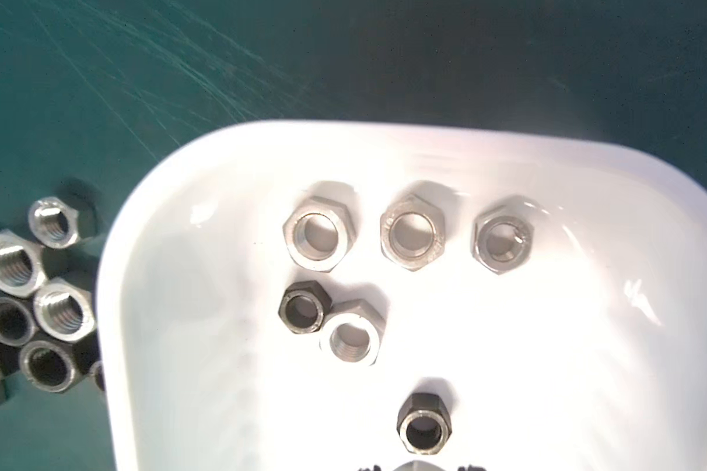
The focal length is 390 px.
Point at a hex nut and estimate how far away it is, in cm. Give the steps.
Pixel: (321, 218)
Edges: (297, 264), (340, 203)
Span in pixels = √((340 − 297)² + (264 − 203)²) = 75 px
Physical span ≈ 2.6 cm
Distance from the camera = focal length × physical span ÷ span in pixels = 390 × 2.6 ÷ 75 = 13.5 cm
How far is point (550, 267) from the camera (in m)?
0.15
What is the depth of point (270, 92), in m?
0.15
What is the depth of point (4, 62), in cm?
14.6
